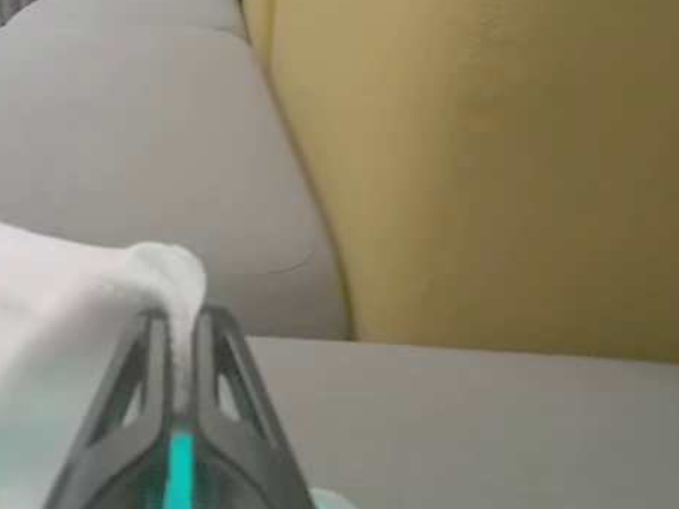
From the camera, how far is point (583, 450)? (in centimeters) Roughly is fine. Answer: 35cm
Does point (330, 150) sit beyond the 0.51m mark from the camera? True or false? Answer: true
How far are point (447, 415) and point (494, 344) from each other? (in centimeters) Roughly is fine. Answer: 20cm
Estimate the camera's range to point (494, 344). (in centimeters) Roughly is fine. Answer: 54cm
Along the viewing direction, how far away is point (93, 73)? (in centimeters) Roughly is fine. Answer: 94cm
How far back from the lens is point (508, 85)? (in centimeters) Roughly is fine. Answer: 48cm
